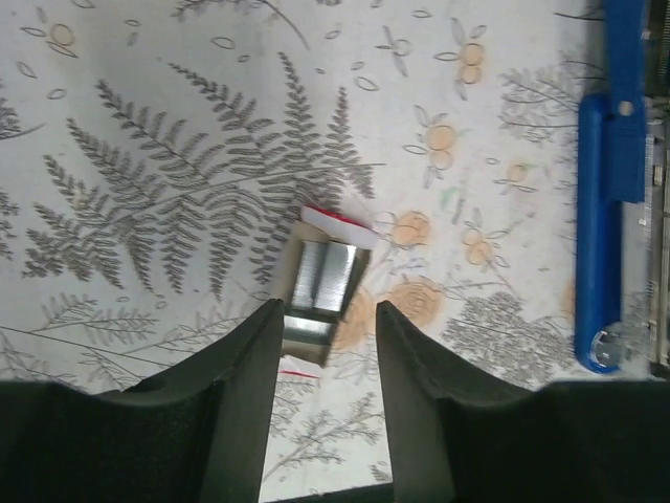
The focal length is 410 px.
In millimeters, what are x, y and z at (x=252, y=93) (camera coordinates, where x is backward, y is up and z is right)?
(-167, 67, -35)

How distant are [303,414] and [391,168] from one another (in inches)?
5.35

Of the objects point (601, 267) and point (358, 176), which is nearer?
point (358, 176)

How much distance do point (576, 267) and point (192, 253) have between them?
19.5cm

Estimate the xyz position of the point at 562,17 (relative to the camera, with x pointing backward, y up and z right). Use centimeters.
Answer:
(-17.5, 10.5, 9.8)

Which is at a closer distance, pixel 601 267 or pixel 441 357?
pixel 441 357

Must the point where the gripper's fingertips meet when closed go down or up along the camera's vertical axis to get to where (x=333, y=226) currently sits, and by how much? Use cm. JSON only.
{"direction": "up", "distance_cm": 3.2}

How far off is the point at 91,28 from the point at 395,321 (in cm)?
15.5

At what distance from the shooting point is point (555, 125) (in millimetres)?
190

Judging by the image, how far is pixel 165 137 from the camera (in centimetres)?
16.7

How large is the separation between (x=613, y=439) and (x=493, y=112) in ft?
0.587

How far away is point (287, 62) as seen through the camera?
165 mm

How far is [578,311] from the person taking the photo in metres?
0.221

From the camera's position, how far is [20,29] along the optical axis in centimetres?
14.9

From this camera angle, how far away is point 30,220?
0.169 m

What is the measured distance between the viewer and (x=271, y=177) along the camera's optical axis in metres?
0.178

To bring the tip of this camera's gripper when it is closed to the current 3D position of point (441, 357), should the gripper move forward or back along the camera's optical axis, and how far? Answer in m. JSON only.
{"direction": "back", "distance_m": 0.057}

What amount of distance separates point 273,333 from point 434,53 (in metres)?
0.135

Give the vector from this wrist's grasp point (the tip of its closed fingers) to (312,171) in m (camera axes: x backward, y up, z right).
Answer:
(-0.031, 0.056, -0.007)

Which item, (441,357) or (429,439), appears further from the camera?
(441,357)

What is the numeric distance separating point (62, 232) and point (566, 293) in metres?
0.249

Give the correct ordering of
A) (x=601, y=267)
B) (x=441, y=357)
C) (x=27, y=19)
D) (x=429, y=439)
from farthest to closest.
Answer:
1. (x=601, y=267)
2. (x=27, y=19)
3. (x=441, y=357)
4. (x=429, y=439)

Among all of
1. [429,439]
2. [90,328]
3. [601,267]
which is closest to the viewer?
[429,439]

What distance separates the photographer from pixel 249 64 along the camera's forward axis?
0.163 meters

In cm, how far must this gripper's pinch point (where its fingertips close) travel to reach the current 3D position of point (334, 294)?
4.1

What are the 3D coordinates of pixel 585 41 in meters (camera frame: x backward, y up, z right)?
(-0.180, 0.096, 0.111)

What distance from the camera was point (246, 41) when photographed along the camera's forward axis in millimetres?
161
